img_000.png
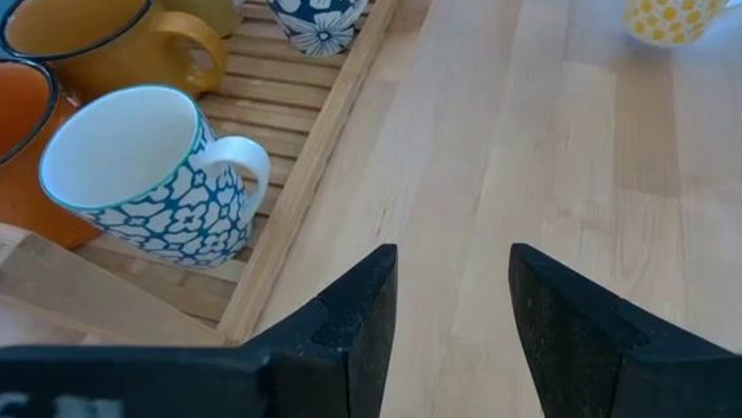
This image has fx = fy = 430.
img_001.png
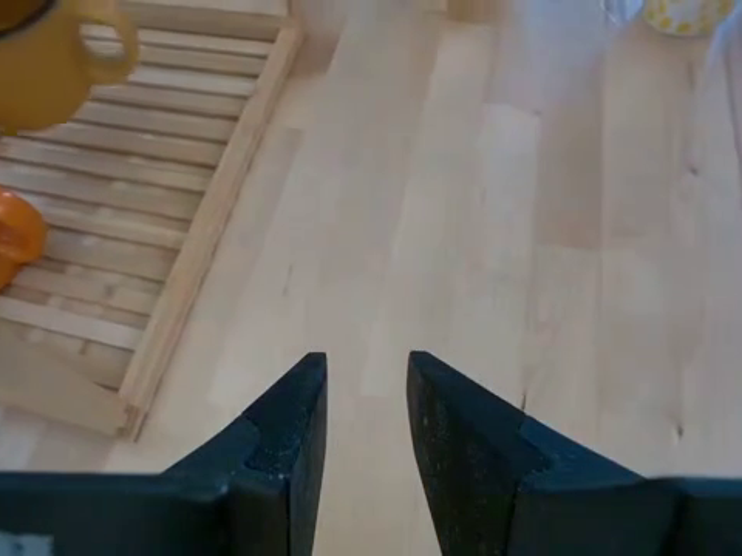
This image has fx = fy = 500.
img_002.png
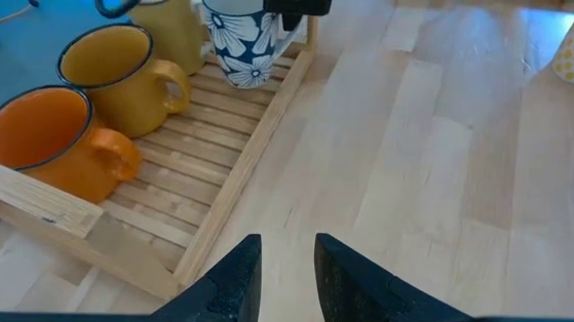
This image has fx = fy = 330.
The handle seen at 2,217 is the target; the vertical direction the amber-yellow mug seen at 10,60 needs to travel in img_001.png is down.
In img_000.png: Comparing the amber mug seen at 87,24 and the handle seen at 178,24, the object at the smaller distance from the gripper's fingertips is the handle.
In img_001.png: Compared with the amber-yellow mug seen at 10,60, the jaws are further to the right in the image.
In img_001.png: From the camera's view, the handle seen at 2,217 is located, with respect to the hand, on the left.
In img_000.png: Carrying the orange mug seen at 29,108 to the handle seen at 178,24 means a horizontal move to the right in the frame.
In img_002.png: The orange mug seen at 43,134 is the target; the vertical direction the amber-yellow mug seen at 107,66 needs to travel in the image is down.
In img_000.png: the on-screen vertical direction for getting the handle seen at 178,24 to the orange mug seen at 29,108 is down
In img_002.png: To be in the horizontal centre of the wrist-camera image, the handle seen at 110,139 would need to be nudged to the right.
